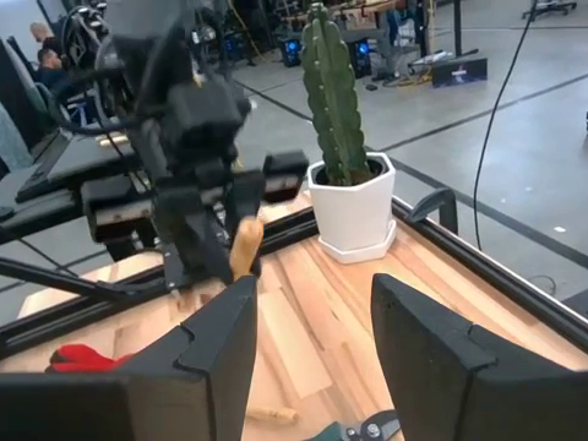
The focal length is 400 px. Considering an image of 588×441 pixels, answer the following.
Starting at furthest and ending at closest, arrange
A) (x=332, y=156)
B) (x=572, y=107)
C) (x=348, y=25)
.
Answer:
(x=348, y=25), (x=572, y=107), (x=332, y=156)

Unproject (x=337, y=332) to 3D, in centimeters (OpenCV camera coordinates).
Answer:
(5.7, 14.9, 52.7)

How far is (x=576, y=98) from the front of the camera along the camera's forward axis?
10.391 ft

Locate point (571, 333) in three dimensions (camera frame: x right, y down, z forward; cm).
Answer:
(30.5, 12.5, 44.2)

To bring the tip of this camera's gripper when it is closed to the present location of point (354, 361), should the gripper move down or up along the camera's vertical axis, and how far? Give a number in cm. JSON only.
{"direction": "down", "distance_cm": 15.2}

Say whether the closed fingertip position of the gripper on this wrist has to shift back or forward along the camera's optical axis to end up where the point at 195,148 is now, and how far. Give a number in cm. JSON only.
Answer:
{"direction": "forward", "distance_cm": 19.3}

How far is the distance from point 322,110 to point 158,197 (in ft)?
1.114

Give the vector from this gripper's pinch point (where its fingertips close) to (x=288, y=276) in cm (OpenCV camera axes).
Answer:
(-1.6, 7.3, 54.8)

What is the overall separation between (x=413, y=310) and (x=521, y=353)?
21 millimetres

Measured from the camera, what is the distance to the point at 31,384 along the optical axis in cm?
3.3

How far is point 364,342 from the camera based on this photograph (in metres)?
0.503

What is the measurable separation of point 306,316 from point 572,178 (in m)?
2.318

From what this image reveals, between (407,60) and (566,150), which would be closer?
(566,150)

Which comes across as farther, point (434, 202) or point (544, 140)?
point (544, 140)

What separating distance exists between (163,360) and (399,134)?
358.5cm

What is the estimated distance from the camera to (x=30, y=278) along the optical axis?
59.9 cm

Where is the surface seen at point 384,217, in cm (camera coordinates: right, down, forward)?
(13.8, -0.5, 61.6)

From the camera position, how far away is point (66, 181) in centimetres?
101.8

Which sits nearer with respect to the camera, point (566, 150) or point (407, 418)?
point (407, 418)

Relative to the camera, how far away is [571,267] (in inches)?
66.55

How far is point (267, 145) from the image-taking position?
3.961 meters

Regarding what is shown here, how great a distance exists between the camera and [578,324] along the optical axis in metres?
0.442

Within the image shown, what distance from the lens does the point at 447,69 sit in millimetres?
4231

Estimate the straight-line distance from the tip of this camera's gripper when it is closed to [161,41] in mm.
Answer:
253

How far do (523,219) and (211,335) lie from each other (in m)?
2.298

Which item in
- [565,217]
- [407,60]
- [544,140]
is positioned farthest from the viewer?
[407,60]

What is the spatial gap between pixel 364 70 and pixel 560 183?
3.643 metres
